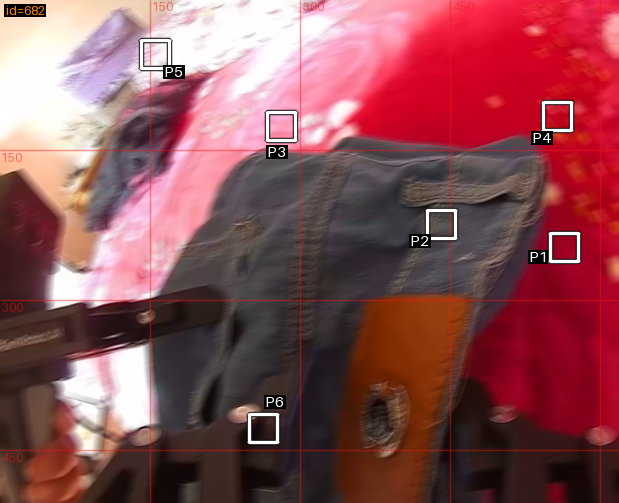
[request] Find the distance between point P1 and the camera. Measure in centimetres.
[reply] Approximately 13.6 centimeters.
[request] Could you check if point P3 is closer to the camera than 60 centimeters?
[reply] Yes.
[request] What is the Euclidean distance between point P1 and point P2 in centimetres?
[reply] Approximately 7.7 centimeters.
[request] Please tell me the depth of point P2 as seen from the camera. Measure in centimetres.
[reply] Approximately 12.5 centimeters.
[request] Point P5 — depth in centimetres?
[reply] Approximately 81.4 centimeters.
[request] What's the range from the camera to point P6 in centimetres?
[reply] Approximately 7.7 centimeters.
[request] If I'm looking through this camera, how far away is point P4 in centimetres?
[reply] Approximately 16.5 centimeters.
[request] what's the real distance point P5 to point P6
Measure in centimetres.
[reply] Approximately 106.6 centimeters.
